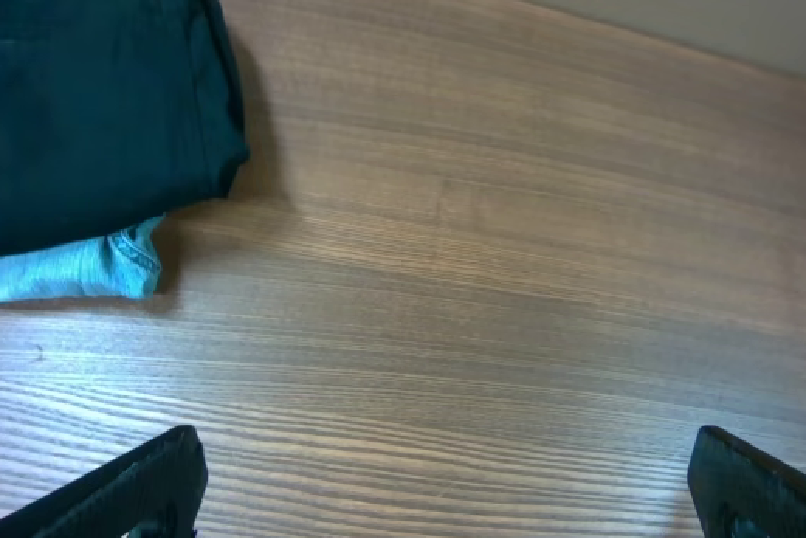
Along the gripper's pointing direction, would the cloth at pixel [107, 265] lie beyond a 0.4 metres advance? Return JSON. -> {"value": false}
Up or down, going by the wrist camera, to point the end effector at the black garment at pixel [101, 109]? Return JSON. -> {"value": "up"}
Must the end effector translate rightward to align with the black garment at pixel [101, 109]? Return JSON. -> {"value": false}
